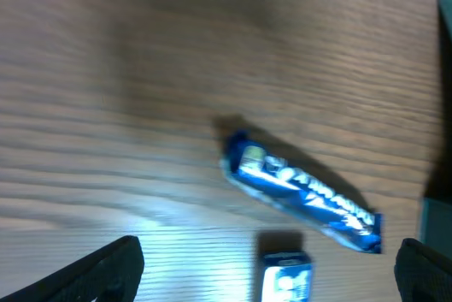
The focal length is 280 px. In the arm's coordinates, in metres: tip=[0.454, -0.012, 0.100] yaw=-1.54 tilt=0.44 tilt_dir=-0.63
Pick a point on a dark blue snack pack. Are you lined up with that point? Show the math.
Dark blue snack pack: at (273, 180)
Going straight down, the gripper lands at: (222, 184)
Gap right in the picture ≈ 0.029 m
Gap up in the picture ≈ 0.008 m
Picture right, in the arm's axes = (cos(yaw), sin(yaw)) = (cos(-1.54), sin(-1.54)) = (0.031, -1.000)
Picture up, in the arm's axes = (-sin(yaw), cos(yaw)) = (1.000, 0.031)
Move = gap right × picture right + gap up × picture up = 0.029 × (0.031, -1.000) + 0.008 × (1.000, 0.031) = (0.009, -0.029) m
New position = tip + move = (0.454, -0.012) + (0.009, -0.029) = (0.463, -0.041) m
Length of the move = √(0.009² + (-0.029)²) = 0.030 m
Lined up (within 0.02 m)? 0.030 ≥ 0.02, so no
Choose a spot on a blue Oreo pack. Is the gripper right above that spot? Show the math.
Blue Oreo pack: at (286, 265)
Going straight down, the gripper lands at: (222, 184)
Gap right in the picture ≈ 0.042 m
Gap up in the picture ≈ -0.055 m
Picture right, in the arm's axes = (cos(yaw), sin(yaw)) = (cos(-1.54), sin(-1.54)) = (0.031, -1.000)
Picture up, in the arm's axes = (-sin(yaw), cos(yaw)) = (1.000, 0.031)
Move = gap right × picture right + gap up × picture up = 0.042 × (0.031, -1.000) + (-0.055) × (1.000, 0.031) = (-0.054, -0.044) m
New position = tip + move = (0.454, -0.012) + (-0.054, -0.044) = (0.400, -0.056) m
Length of the move = √((-0.054)² + (-0.044)²) = 0.070 m
Lined up (within 0.02 m)? 0.070 ≥ 0.02, so no
